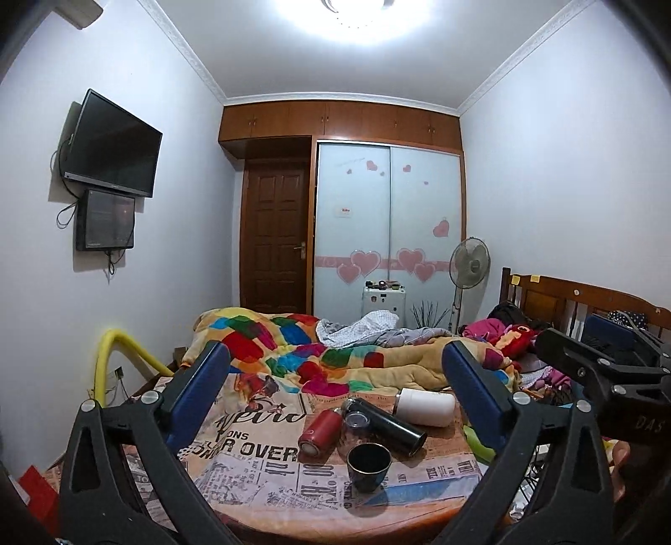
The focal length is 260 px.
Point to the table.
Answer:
(294, 499)

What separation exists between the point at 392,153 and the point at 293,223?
54.53 inches

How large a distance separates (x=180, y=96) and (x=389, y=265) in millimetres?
2394

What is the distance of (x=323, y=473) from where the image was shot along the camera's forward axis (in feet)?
1.23

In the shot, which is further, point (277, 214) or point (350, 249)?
point (277, 214)

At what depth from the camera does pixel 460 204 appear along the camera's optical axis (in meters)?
2.37

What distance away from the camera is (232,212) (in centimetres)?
291.4

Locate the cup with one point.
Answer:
(369,466)

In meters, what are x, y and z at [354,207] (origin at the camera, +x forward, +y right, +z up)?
(2.388, 0.173, 0.595)

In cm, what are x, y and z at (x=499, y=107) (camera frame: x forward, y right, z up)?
(149.6, 135.2, 134.4)

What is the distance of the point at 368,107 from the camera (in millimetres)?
2245

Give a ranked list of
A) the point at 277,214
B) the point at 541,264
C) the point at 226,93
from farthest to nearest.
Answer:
the point at 277,214
the point at 226,93
the point at 541,264

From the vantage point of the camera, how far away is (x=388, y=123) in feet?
7.44

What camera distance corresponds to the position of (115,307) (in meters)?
1.04

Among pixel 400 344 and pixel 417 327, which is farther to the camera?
pixel 417 327

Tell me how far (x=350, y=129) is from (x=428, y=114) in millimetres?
891

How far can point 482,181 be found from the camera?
200.1 centimetres

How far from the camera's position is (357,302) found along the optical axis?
244.7 centimetres

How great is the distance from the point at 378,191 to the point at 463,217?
0.93 meters
